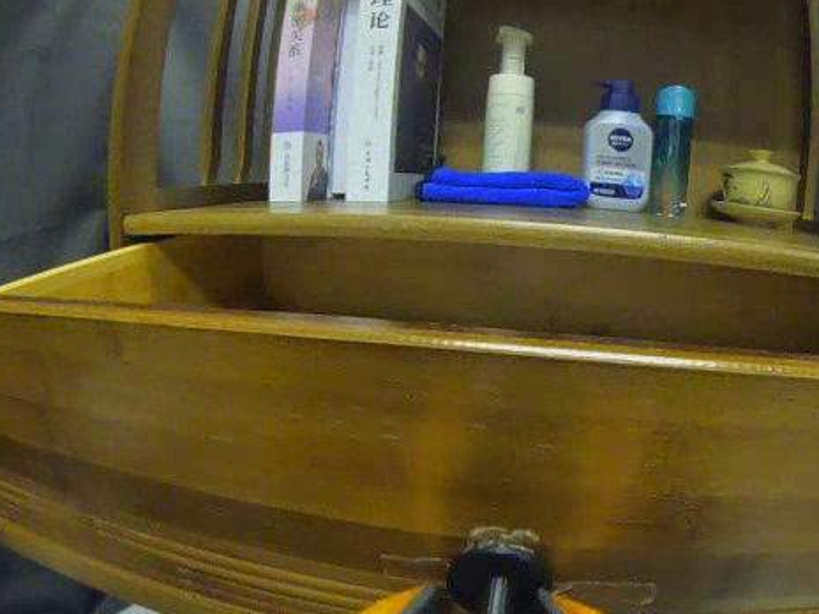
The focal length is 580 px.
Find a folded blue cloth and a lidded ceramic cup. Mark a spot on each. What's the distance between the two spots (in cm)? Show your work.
Folded blue cloth: at (503, 187), depth ≈ 43.7 cm
Lidded ceramic cup: at (761, 182), depth ≈ 46.7 cm
Difference in the image plane ≈ 24.0 cm
Depth difference = 46.7 - 43.7 = 3.0 cm
Straight-line distance = √(difference in the image plane² + depth difference²) = √(24.0² + 3.0²) = 24.2 cm
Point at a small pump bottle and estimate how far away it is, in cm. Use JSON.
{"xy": [618, 149], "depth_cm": 46.0}
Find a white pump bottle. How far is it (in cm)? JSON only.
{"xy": [507, 106], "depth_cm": 46.5}
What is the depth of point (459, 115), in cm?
56.2
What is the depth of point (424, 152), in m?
0.490
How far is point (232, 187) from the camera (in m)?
0.411
